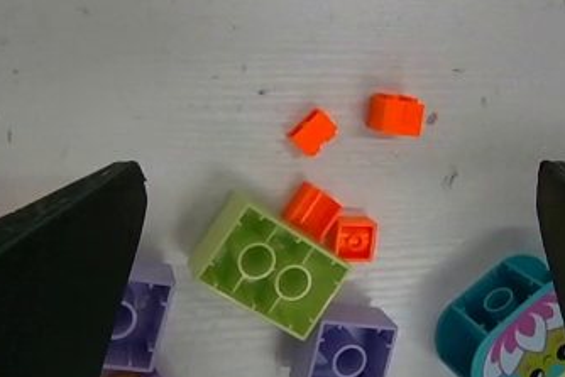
what is distance of the lime green brick at 268,267 to the camera
Report lengths in centimeters. Just the number.
Answer:
23.0
Give the true size of the lime green brick at 268,267 along its longest axis. Report lengths in centimeters. Just the number.
Answer:
5.0
How wide is the lime green brick at 268,267, so I know how far to open the claw? Report lengths in centimeters. Just the number.
Answer:
3.1
